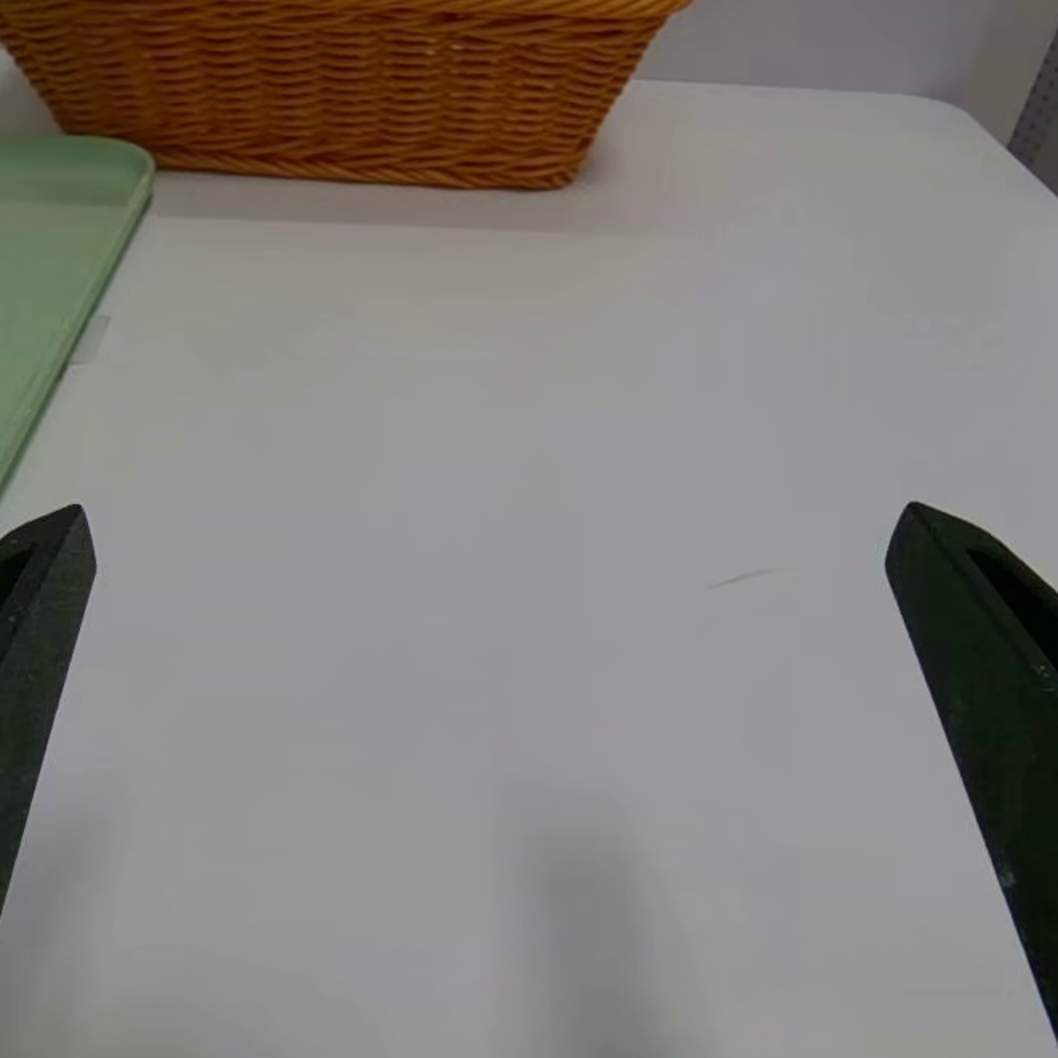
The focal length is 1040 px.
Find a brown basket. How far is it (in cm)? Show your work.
Pixel: (448, 93)
Opposite edges: (39, 94), (617, 94)
Size in pixels = 617 - 39 = 578 px
Real size: about 23.9 cm
Depth = focal length * real size / size in pixels = 1040 * 23.9 / 578 = 43.0 cm
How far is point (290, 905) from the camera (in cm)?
20.1
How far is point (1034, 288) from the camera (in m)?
0.403
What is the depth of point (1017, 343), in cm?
37.3
